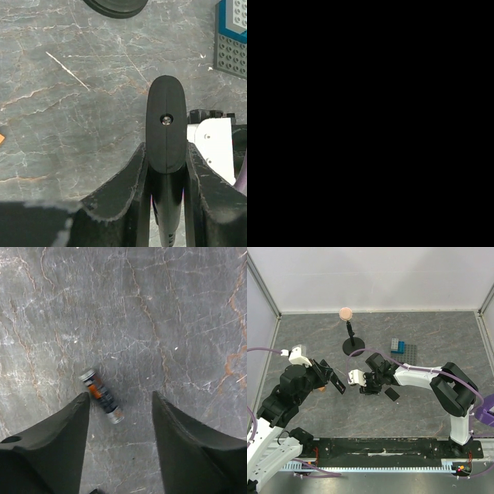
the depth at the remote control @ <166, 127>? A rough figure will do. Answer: 0.10 m
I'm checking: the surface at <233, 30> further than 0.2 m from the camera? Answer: Yes
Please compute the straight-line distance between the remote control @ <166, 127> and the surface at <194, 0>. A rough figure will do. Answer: 0.45 m
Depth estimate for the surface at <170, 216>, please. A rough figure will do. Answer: 0.13 m
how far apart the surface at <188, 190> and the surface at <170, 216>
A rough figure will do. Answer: 0.03 m
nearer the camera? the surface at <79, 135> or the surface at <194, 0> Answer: The surface at <79, 135>
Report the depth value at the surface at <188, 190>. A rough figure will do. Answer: 0.10 m
